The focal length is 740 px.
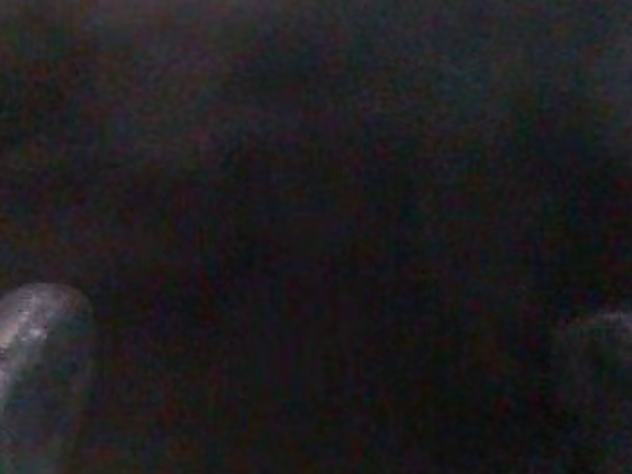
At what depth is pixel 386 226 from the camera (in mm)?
120

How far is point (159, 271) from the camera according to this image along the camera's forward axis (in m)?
0.125

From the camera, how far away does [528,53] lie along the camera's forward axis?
120 mm

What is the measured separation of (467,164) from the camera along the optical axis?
0.386 feet

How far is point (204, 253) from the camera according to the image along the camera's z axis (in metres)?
0.125

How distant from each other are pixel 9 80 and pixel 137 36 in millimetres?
27

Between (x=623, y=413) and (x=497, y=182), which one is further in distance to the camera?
(x=497, y=182)

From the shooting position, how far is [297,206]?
12.3 cm

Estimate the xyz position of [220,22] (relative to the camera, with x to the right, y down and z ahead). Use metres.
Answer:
(-0.017, -0.038, 0.133)

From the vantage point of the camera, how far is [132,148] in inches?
5.14

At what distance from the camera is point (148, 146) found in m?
0.130

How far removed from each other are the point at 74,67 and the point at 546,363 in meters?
0.098

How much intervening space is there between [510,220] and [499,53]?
27 mm

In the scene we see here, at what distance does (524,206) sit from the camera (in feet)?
0.377

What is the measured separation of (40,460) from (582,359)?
0.064 meters

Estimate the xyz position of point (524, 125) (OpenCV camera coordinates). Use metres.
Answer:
(0.032, -0.017, 0.117)

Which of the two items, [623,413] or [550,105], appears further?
[550,105]

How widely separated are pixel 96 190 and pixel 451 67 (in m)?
0.064

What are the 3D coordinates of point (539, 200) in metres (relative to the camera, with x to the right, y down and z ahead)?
(0.033, -0.005, 0.115)
